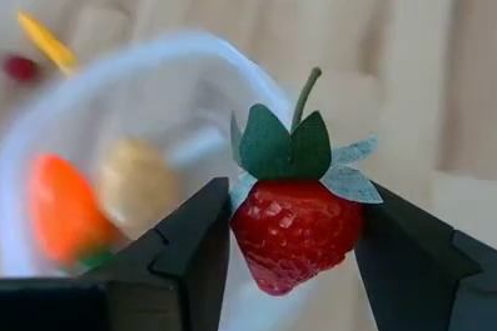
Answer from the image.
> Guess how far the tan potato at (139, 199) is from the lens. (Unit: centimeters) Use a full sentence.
From the viewpoint of this photo, the tan potato at (139, 199) is 21.7 centimetres away.
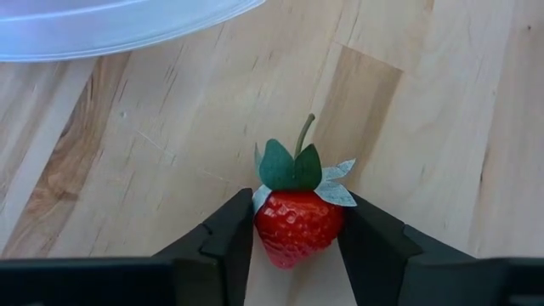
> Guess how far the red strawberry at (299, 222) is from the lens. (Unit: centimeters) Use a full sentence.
From the viewpoint of this photo, the red strawberry at (299, 222) is 8.5 centimetres away.
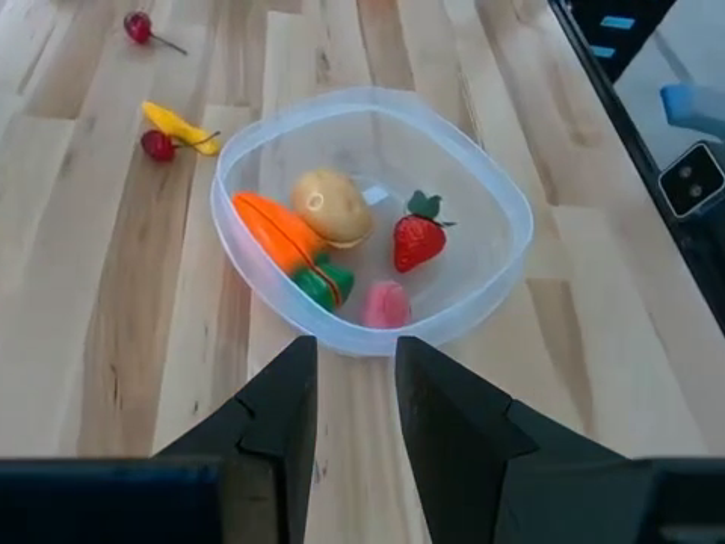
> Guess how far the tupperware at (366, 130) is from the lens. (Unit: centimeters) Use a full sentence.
From the viewpoint of this photo, the tupperware at (366, 130) is 39.0 centimetres away.
